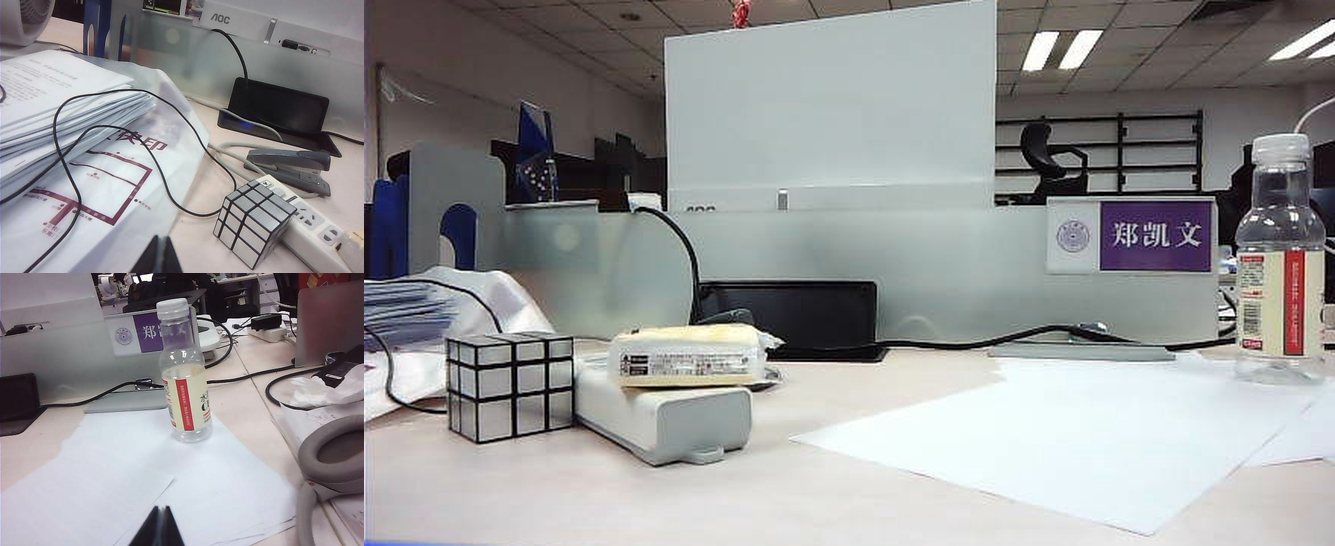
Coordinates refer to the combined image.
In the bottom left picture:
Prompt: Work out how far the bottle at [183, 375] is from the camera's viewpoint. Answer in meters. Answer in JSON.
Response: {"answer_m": 0.345}

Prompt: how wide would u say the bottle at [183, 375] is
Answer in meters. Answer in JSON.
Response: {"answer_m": 0.061}

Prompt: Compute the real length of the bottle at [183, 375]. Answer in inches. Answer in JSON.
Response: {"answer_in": 7.9}

